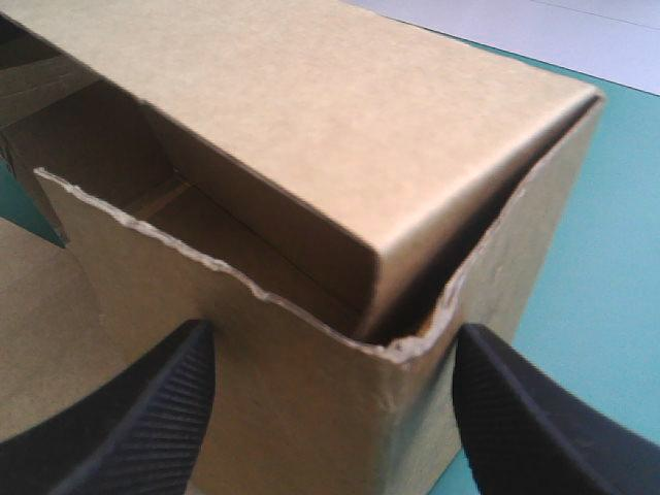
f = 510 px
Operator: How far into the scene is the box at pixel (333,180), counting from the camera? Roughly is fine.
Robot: 11 cm.
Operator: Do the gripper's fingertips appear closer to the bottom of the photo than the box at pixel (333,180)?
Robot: Yes.
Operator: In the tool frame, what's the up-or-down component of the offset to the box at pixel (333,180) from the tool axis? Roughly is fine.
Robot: 4 cm up.
